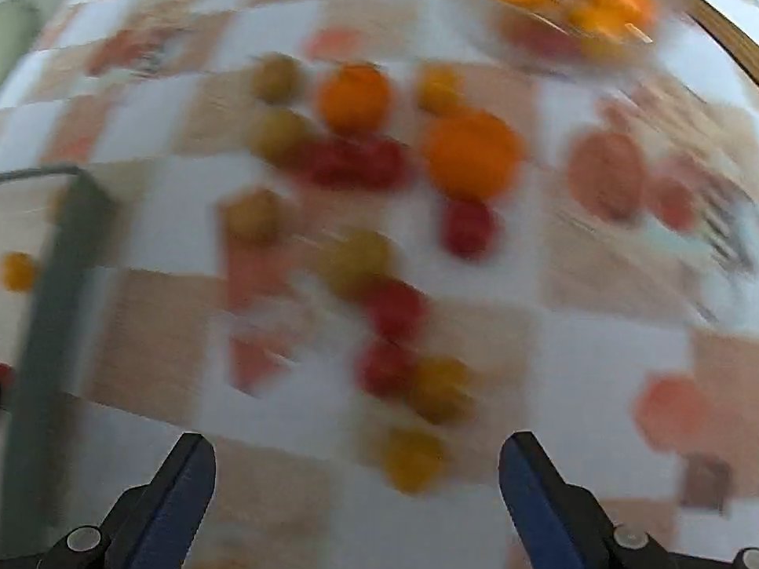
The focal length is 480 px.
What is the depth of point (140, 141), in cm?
24.8
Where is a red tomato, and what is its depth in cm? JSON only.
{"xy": [387, 363], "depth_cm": 16.1}
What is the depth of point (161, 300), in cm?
20.8
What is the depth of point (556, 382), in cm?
16.3
